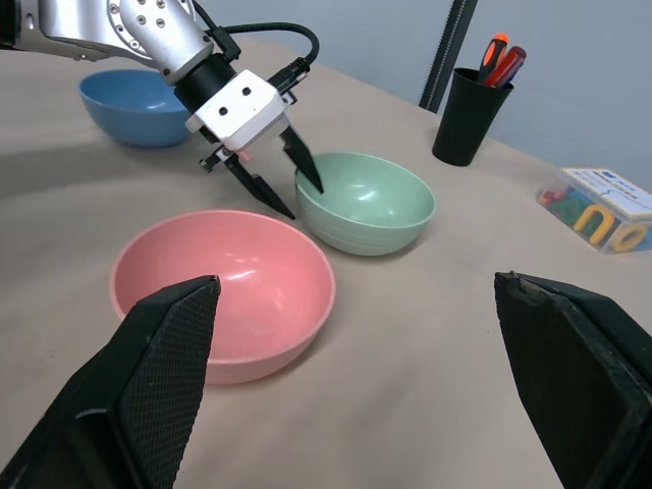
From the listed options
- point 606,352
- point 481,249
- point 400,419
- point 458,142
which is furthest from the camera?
point 458,142

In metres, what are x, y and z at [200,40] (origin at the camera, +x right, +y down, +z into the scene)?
(-0.085, -0.144, 0.283)

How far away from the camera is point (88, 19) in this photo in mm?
268

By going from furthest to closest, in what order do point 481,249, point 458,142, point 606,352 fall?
1. point 458,142
2. point 481,249
3. point 606,352

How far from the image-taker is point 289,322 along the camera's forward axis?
276 mm

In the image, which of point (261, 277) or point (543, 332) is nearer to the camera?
point (543, 332)

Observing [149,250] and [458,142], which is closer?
[149,250]

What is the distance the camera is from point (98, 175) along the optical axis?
0.381m

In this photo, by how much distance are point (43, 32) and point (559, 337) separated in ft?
1.105

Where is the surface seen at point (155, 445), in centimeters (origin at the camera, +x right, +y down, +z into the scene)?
(-2.7, 3.3, 6.5)

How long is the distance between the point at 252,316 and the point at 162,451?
0.214m

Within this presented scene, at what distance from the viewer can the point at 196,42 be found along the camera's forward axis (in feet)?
0.924

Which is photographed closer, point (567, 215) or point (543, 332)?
point (543, 332)

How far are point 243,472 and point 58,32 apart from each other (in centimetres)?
29.8

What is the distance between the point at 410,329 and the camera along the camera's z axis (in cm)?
30.4

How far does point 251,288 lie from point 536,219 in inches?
14.93

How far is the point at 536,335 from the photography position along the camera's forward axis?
0.261ft

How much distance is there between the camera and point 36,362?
0.230 meters

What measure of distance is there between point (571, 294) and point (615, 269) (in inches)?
17.99

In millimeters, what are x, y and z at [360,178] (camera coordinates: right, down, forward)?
(41, -66, 414)

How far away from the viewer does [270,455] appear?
21.3 centimetres

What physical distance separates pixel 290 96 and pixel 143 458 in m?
0.290

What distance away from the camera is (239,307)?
0.936 feet
